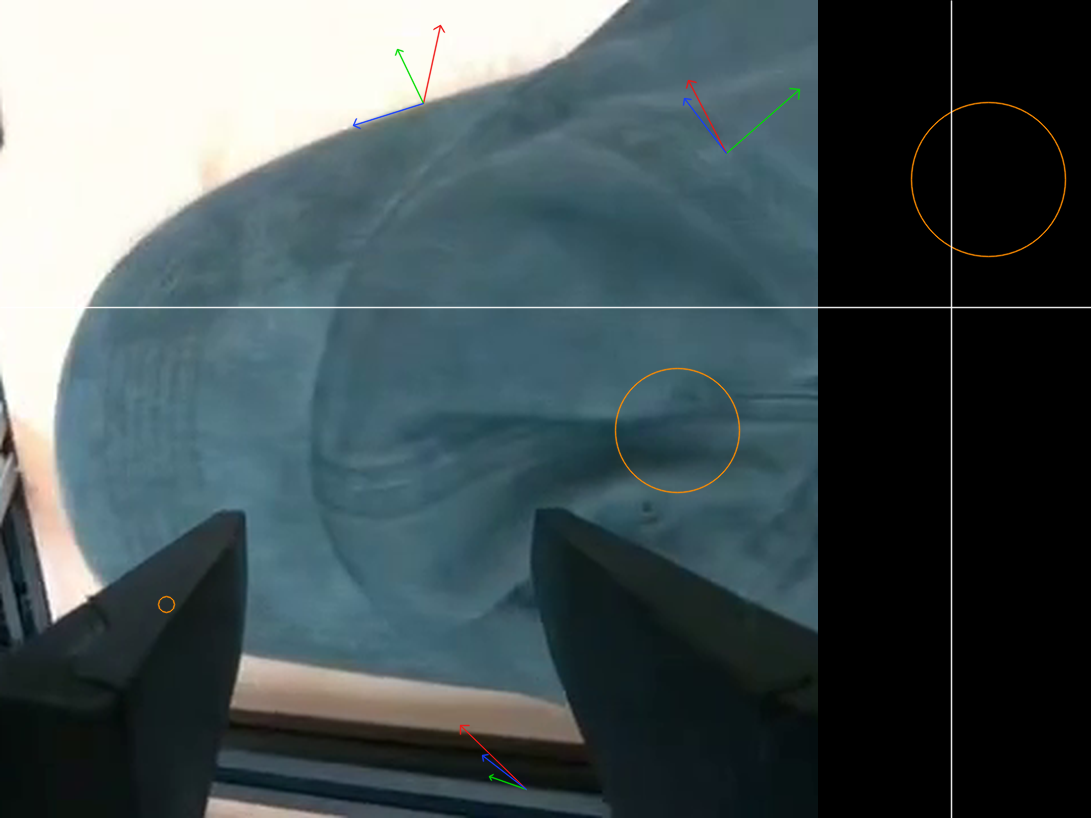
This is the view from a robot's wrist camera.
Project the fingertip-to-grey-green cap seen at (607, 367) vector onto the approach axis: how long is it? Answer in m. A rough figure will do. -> 0.04 meters.
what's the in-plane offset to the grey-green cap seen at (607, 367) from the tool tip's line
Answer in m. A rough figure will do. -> 0.05 meters right, 0.01 meters up.
